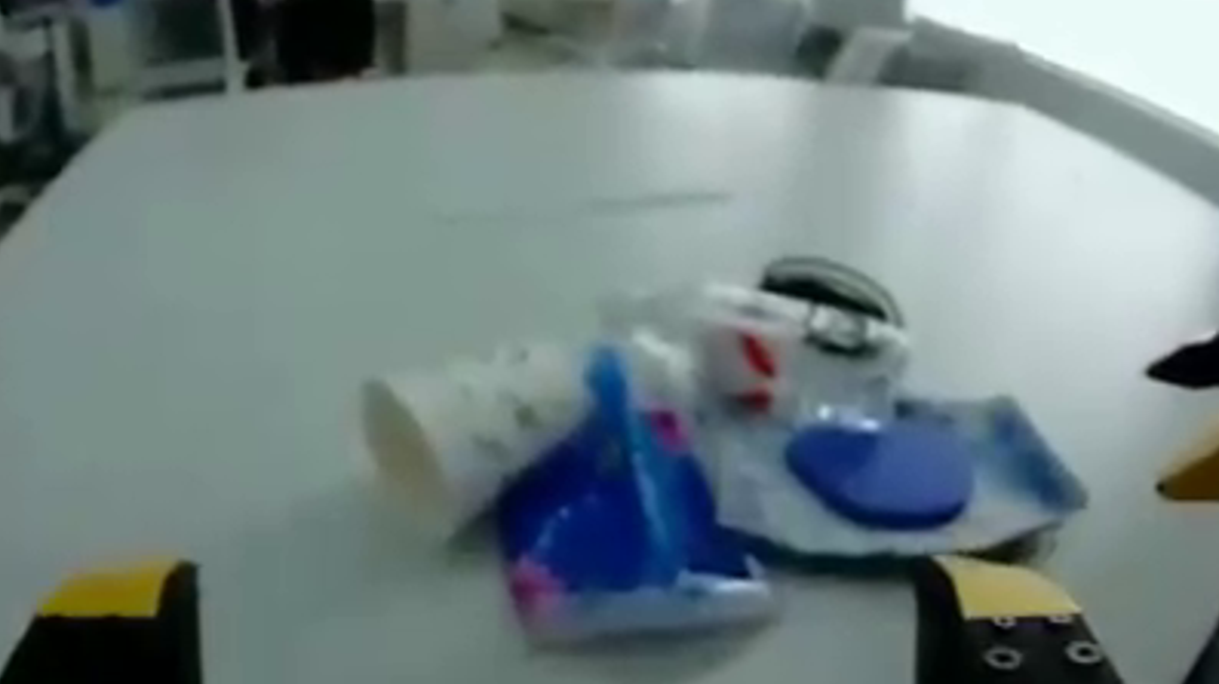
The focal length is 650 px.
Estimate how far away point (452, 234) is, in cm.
51.9
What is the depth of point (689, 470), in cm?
27.0
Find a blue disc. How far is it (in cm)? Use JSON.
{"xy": [901, 476], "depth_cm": 28.3}
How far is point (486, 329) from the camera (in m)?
0.405
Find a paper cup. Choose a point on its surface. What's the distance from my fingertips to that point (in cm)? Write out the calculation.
Where the fingertips would meet: at (541, 546), depth ≈ 12.4 cm
Paper cup: at (449, 430), depth ≈ 23.6 cm
Forward = object depth - fingertip depth = 23.6 - 12.4 = 11.2 cm
Right of the fingertips ≈ -3.6 cm
Down from the fingertips ≈ 0.0 cm
Distance = sqrt(forward^2 + right^2 + down^2) = sqrt(11.2^2 + (-3.6)^2 + 0.0^2) = 11.8 cm
